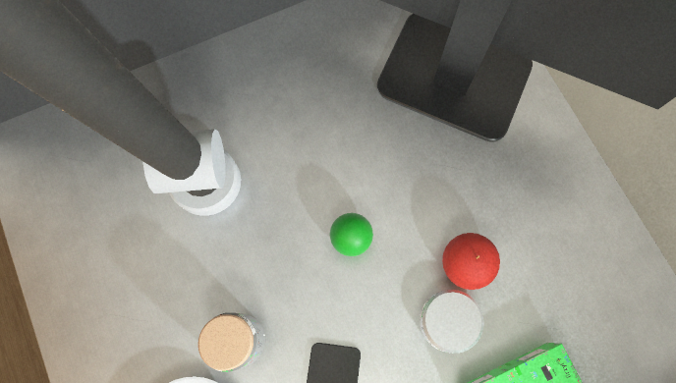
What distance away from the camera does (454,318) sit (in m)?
0.73

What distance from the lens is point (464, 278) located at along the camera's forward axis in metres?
0.71

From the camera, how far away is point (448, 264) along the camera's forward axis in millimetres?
726

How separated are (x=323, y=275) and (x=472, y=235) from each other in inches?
8.71

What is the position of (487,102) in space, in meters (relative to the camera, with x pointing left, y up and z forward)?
(-0.238, 0.141, 0.831)

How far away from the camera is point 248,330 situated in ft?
2.20

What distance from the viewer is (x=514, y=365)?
698 mm

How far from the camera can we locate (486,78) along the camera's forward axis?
84.1 centimetres

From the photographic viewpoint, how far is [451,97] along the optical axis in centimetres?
83.4

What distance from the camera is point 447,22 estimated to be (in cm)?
72.3

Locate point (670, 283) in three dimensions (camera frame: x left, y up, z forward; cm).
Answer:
(-48.9, -13.5, 76.4)

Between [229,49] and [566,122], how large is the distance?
0.56 m

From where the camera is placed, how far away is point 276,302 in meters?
0.77

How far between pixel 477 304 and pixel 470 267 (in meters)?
0.06

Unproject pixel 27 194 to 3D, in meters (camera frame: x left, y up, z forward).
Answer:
(0.469, -0.005, 0.821)

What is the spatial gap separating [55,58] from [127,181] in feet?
1.62

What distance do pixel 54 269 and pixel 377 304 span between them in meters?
0.47

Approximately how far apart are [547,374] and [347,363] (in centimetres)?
26.6
